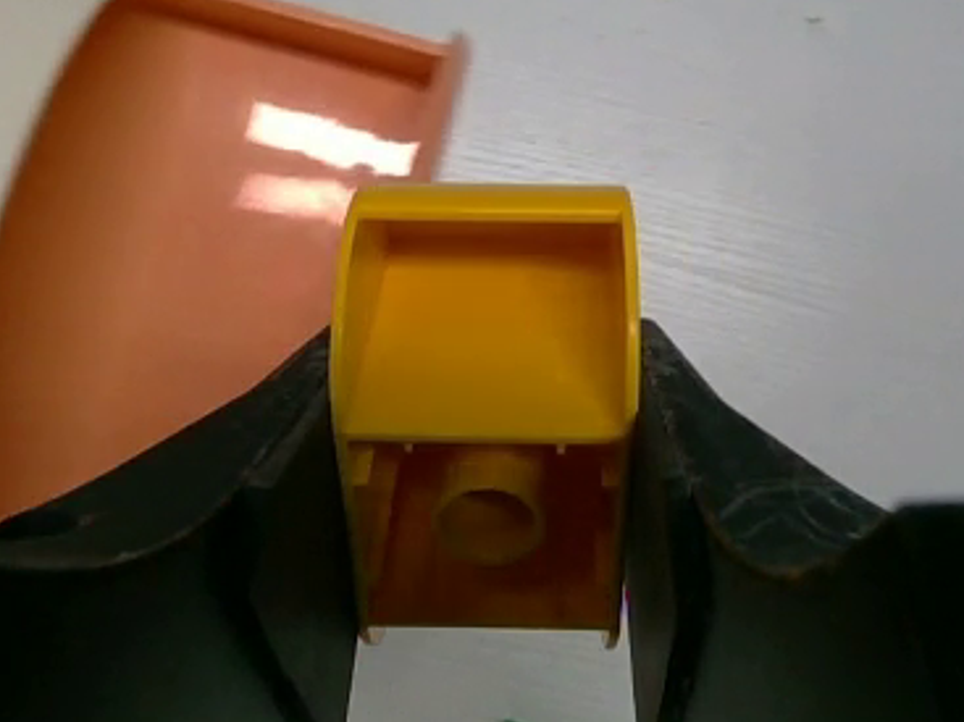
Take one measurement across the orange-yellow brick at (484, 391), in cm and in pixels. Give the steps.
Physical size ≈ 5.7 cm
Opposite edges: (479, 625), (490, 184)
Apparent size = √((490 - 479)² + (625 - 184)²) = 441 px
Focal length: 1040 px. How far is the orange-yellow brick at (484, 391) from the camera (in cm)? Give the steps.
Depth = focal length × physical size / apparent size = 1040 × 5.7 / 441 = 13.4 cm
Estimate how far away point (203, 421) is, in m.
0.102
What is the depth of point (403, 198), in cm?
13.6
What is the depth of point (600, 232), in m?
0.138
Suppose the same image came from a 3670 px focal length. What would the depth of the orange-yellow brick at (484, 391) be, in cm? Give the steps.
Depth = focal length × physical size / apparent size = 3670 × 5.7 / 441 = 47.4 cm
